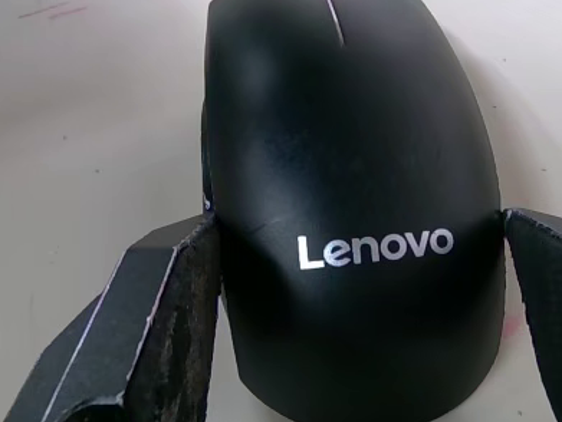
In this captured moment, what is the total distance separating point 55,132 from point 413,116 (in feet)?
0.42

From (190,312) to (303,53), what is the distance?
5.8 cm

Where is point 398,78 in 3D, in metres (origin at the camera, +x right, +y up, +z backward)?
(0.023, 0.026, -0.107)

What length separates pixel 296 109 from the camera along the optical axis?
0.336ft

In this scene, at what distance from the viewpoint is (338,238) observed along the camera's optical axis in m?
0.09

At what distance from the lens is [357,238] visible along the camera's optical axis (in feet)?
0.29

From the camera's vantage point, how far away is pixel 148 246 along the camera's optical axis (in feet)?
0.26

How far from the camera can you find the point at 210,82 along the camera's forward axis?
12.4 centimetres

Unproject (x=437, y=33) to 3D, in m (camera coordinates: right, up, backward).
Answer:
(0.037, 0.042, -0.128)

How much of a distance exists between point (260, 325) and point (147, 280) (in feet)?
0.10

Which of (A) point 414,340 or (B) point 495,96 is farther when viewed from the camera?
(B) point 495,96

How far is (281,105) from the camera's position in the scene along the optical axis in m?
0.10

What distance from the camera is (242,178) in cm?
10.2

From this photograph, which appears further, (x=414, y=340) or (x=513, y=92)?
(x=513, y=92)

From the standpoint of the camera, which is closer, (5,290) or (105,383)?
(105,383)

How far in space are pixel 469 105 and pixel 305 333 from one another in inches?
2.37

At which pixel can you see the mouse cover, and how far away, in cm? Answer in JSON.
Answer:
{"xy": [347, 190], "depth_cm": 9.3}

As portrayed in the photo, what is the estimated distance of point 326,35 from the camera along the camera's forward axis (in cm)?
11.4
